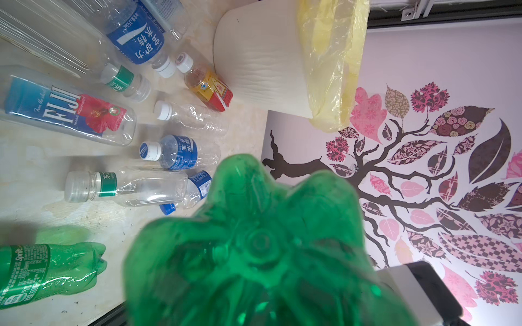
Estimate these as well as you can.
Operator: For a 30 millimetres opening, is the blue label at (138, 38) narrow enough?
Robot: no
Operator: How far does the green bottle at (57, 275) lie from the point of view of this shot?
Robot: I'd estimate 226 millimetres.
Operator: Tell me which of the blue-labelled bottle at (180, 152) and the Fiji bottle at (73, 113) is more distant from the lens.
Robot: The blue-labelled bottle, by depth.
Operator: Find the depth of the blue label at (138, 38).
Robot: About 246 millimetres from the camera.
